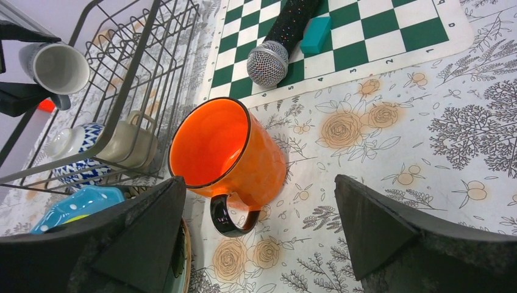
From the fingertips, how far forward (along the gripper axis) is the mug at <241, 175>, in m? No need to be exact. 0.04 meters
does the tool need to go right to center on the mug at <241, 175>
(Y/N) N
